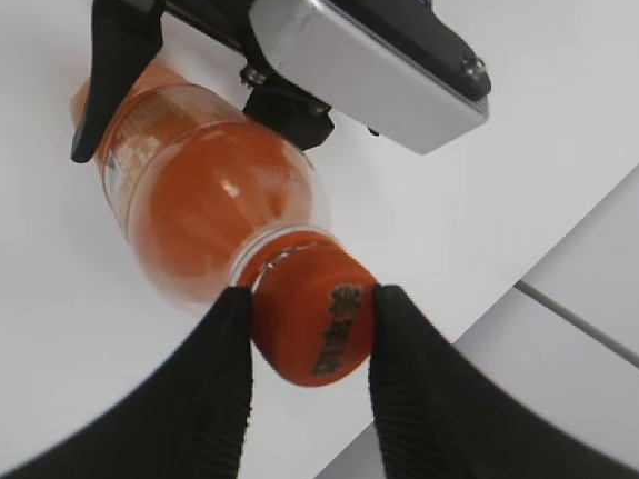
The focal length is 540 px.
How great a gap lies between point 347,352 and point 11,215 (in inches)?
10.25

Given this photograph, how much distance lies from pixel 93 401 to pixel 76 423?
18 millimetres

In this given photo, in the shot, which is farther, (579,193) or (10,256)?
(579,193)

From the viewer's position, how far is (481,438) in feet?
0.22

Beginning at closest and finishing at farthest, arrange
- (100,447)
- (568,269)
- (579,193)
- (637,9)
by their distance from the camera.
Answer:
(100,447), (637,9), (579,193), (568,269)

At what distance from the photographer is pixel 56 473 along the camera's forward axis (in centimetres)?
6.1

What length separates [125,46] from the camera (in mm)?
189

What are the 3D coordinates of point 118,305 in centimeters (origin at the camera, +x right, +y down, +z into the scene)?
(-12.7, 4.1, 34.9)

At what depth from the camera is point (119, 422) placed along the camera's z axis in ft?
0.24

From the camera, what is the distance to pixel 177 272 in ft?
0.47

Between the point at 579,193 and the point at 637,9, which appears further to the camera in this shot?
the point at 579,193

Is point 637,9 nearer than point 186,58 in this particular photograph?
No

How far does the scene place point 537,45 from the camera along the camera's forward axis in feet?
1.40

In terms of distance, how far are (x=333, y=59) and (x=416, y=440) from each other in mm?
90

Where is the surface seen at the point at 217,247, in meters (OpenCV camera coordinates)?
(-0.026, 0.002, 0.138)

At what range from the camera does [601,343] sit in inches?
21.47

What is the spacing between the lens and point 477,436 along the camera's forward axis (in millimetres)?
69

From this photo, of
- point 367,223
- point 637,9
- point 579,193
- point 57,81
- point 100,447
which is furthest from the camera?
point 579,193

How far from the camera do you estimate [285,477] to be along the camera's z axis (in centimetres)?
47.1

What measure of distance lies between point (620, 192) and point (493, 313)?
7.09 inches

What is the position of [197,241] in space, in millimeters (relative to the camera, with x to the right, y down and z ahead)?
(-31, 1, 139)

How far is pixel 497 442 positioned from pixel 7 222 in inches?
12.09

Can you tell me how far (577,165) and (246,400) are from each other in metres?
0.47
